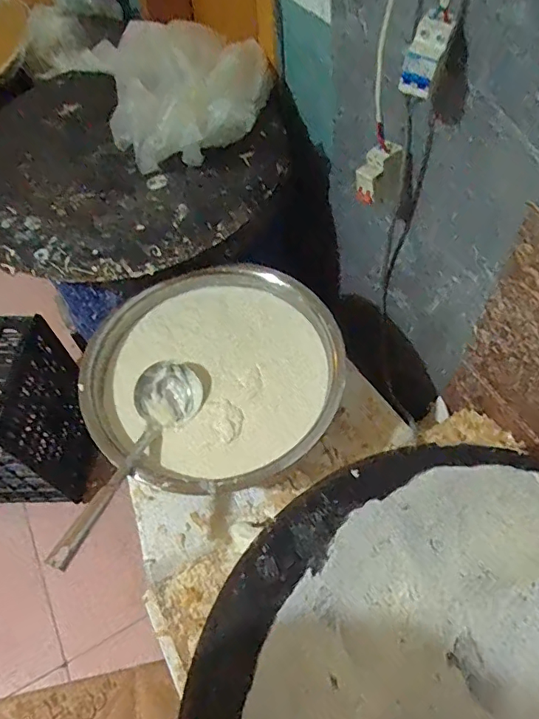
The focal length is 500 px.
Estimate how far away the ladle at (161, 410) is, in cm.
73.6
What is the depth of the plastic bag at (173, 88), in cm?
94.4
